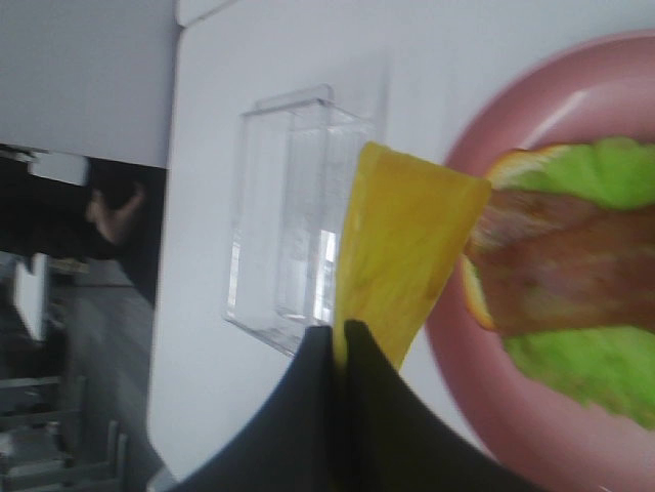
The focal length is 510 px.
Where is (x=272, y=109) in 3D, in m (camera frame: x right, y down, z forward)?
(-0.047, -0.101, 0.437)

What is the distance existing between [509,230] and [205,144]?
496 mm

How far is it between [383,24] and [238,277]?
10.95 inches

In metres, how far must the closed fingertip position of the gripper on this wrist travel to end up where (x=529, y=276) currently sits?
0.148

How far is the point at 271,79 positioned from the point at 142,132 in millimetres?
303

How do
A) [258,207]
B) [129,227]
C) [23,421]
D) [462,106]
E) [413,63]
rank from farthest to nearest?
[23,421]
[129,227]
[258,207]
[413,63]
[462,106]

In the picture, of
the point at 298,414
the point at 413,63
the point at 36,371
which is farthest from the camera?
the point at 36,371

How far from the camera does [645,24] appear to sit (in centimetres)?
24.2

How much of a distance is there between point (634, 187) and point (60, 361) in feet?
14.008

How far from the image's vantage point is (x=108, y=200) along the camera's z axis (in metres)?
1.227

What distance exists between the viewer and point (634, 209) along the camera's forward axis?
209 mm

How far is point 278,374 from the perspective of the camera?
1.560ft

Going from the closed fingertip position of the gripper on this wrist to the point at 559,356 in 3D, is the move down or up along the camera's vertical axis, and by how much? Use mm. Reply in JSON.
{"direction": "down", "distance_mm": 25}

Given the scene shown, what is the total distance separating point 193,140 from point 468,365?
533mm

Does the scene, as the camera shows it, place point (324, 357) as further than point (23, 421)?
No

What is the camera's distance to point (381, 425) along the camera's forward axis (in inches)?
3.01

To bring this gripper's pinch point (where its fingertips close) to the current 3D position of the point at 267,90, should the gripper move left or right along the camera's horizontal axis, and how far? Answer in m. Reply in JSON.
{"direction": "left", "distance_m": 0.063}

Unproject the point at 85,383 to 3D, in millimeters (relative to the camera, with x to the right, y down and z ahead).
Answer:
(-1583, 1021, 3378)

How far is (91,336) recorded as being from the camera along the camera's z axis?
3313 millimetres

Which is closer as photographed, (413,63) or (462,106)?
(462,106)

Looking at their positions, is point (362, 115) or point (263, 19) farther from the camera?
point (263, 19)

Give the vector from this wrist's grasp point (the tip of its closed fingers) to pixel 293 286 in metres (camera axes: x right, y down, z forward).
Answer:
(-0.032, 0.022, 0.345)

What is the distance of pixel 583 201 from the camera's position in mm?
227

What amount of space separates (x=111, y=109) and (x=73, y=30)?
108mm

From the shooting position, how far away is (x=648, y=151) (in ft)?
0.687

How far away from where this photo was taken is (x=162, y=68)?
754mm

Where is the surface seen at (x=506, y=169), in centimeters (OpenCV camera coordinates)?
(9.1, -2.9, 26.2)
